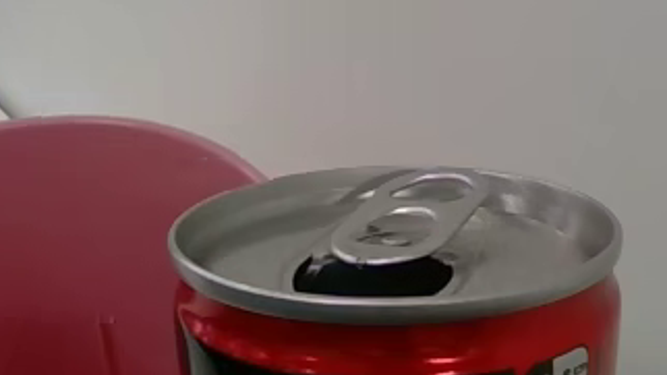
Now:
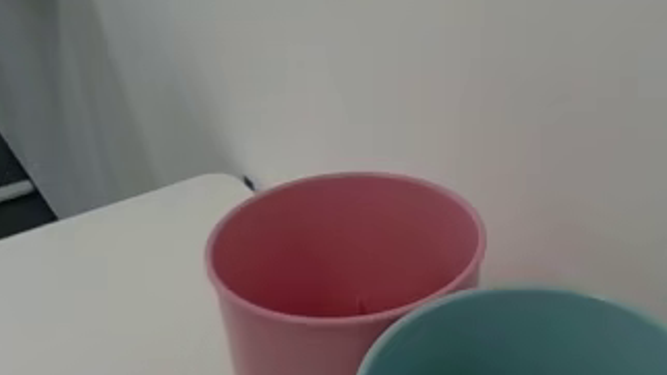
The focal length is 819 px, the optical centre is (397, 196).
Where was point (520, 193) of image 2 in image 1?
[358, 153]
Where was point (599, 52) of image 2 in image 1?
out of view
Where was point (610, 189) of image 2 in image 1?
[498, 162]
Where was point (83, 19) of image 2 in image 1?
out of view
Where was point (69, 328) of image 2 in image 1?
out of view
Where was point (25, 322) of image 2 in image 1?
out of view
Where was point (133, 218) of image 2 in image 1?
out of view
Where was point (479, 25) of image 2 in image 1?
out of view
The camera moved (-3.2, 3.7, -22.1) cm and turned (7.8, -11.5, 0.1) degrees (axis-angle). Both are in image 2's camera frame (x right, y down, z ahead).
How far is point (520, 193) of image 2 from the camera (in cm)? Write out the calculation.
Match in image 1: (358, 153)
Lens distortion: small
With the camera's turn undone = (358, 153) rotated by (-7.8, 11.5, -0.1) degrees = (524, 265)
Shift in y = 265 - 193 = 72 px
Pixels from centre = 265 - 196 = 69 px
Depth = (focal length · move down - pixels from centre · move ahead) / shift = (819 · 3.7 - 69 · (-22.1)) / 72 = (3030.3 - (-1524.9)) / 72 = 4555.2 / 72 = 63.3 cm
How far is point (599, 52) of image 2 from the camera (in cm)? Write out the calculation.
Match in image 1: out of view, so can't triangulate
Estimated depth ≈ 52.8 cm
